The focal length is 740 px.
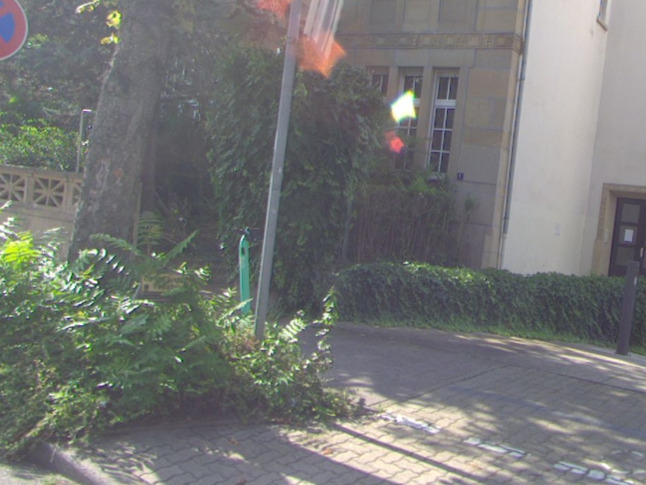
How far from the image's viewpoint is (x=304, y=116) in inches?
339

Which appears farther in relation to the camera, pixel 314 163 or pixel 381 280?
pixel 381 280

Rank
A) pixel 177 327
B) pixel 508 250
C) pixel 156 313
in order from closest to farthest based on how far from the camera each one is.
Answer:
pixel 177 327 < pixel 156 313 < pixel 508 250

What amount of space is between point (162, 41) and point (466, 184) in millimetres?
9431

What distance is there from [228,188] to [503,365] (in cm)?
394

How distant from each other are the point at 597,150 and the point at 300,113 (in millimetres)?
12588

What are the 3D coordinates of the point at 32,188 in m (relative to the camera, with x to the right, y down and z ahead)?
(-4.36, -0.80, 12.50)

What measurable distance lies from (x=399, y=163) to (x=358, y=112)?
5.49 metres

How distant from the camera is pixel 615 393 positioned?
21.1ft

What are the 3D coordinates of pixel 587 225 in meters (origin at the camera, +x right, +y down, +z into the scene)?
(7.01, -0.44, 18.73)

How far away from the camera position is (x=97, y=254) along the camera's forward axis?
5.78 m

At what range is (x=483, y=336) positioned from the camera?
9.44m

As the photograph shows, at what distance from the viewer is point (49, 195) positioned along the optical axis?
12.2 m

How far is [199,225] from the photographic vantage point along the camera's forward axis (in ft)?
50.4

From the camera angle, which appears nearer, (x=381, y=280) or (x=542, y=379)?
(x=542, y=379)

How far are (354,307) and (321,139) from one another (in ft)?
7.19

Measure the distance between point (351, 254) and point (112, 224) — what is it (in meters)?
8.84

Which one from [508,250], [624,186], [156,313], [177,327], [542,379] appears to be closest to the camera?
[177,327]

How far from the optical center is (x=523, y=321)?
10.7 meters

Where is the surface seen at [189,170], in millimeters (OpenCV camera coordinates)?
(-2430, -1304, 14720)

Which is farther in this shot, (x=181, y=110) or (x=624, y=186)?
(x=624, y=186)

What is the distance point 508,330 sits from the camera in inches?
401

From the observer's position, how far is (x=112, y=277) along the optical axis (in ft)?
19.4
